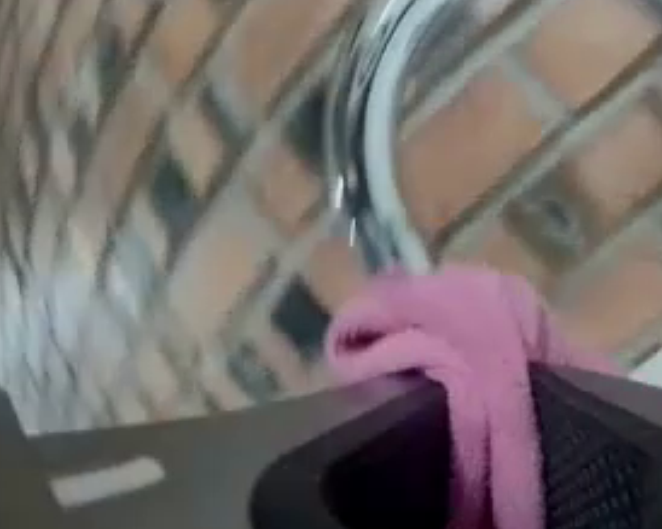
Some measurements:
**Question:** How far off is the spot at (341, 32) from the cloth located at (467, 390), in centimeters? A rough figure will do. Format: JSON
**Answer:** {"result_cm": 20}

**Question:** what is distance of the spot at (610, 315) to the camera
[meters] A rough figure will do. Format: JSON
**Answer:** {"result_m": 0.16}

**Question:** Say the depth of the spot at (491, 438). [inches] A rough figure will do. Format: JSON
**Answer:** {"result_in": 4}

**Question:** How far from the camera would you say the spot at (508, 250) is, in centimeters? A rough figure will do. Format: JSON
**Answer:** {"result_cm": 18}

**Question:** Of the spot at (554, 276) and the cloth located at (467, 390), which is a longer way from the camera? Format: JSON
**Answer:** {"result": "spot at (554, 276)"}

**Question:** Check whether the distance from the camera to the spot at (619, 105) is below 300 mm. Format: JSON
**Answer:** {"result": true}

